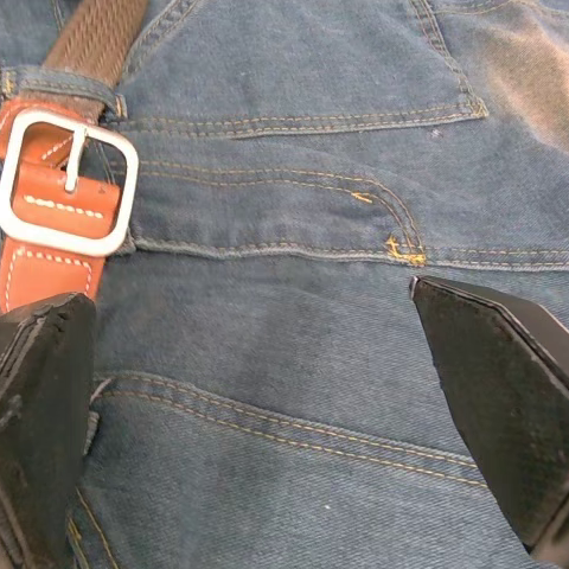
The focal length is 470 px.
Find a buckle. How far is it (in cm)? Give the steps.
Location: (16, 228)
Endpoints: (2, 168), (133, 198)
Apparent span = √((133 − 2)² + (198 − 168)²) = 134 px
Real span ≈ 3.8 cm
Distance from the camera = focal length × real span / apparent span = 470 × 3.8 / 134 = 13.3 cm
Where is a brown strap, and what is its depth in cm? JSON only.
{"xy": [39, 206], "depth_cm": 12.9}
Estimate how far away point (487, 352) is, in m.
0.075
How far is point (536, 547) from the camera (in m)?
0.066
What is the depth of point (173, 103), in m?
0.210
